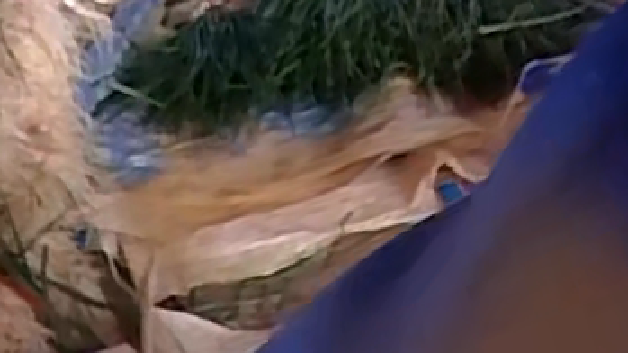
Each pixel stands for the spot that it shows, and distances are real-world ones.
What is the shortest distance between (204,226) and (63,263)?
0.185 metres

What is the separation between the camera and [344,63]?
5.399 feet

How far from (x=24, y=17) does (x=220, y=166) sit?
372 mm

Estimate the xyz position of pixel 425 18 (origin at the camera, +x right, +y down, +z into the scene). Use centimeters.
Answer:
(18.1, -25.6, 170.8)

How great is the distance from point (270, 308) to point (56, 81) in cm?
37.6

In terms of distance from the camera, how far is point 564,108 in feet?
0.956

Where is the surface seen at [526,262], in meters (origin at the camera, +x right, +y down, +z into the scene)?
(0.056, 0.023, 0.279)

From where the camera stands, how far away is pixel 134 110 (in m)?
1.544

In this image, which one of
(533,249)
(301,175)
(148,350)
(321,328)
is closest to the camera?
(533,249)

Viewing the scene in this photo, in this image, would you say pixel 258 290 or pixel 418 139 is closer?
pixel 258 290

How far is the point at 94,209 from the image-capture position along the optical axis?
127.0 centimetres

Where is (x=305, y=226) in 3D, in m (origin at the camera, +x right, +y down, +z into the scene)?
(-0.012, 0.065, 1.393)

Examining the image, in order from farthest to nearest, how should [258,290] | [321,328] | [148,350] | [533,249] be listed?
1. [258,290]
2. [148,350]
3. [321,328]
4. [533,249]

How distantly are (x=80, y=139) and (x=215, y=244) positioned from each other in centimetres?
23.7

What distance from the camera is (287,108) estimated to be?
5.337 feet

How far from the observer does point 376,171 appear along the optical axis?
4.711 feet

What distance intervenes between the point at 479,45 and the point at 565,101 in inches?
52.90

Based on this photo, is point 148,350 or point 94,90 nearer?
point 148,350

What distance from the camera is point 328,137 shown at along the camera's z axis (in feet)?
5.158

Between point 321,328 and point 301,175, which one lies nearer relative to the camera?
point 321,328

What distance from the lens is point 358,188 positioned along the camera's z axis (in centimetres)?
143.0

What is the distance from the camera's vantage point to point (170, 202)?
54.59 inches

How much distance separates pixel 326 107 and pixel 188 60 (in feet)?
0.745
